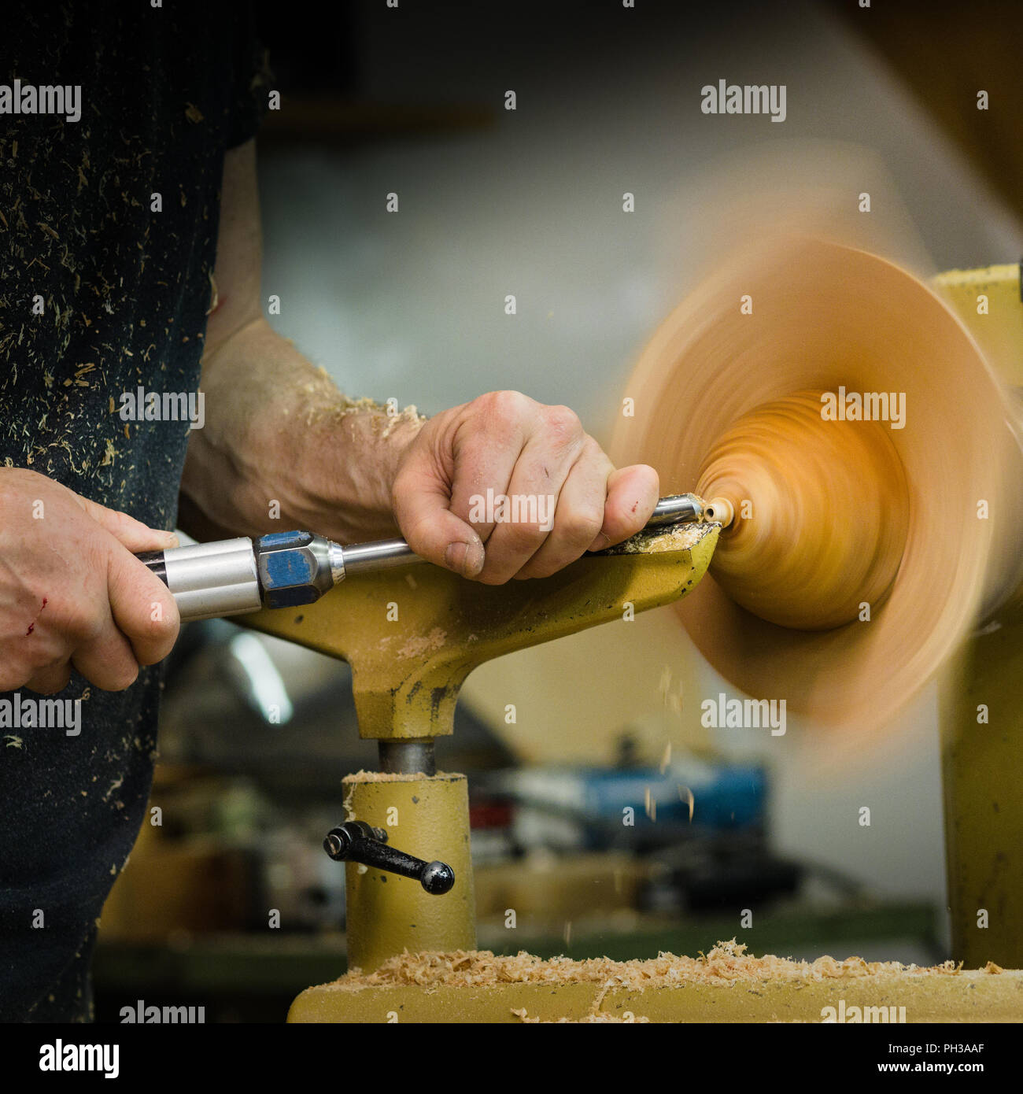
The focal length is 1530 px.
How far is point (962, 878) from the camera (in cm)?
88.4
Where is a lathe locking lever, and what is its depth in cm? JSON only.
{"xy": [385, 855], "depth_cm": 72.9}
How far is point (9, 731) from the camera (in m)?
0.82
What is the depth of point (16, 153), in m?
0.80
